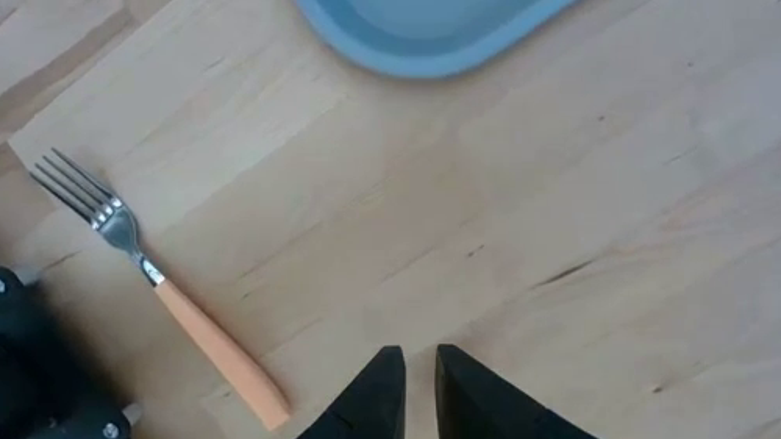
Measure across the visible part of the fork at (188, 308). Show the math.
Physical span ≈ 20.6 cm
Edge pixels: (45, 154), (288, 414)
Apparent span = √((288 − 45)² + (414 − 154)²) = 356 px
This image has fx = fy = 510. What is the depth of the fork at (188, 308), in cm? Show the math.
Depth = focal length × physical span ÷ apparent span = 510 × 20.6 ÷ 356 = 29.5 cm
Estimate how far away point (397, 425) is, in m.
0.073
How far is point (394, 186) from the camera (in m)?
0.274
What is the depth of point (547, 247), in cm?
27.4
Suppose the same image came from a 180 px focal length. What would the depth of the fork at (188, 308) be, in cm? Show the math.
Depth = focal length × physical span ÷ apparent span = 180 × 20.6 ÷ 356 = 10.4 cm
